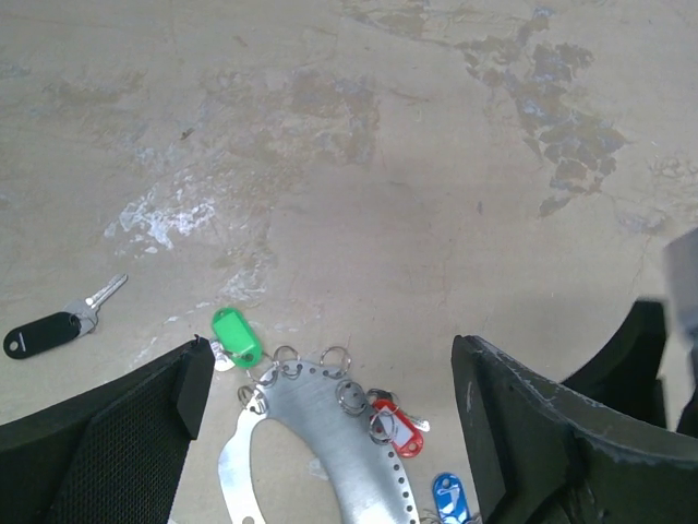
### Which is horizontally closer to the right edge of the image, the red-tagged key at (399, 428) or the silver key at (82, 308)?
The red-tagged key.

### If a scanner moves across this frame left to right, which of the silver key at (82, 308) or the red-tagged key at (399, 428) gets scanned earlier?
The silver key.

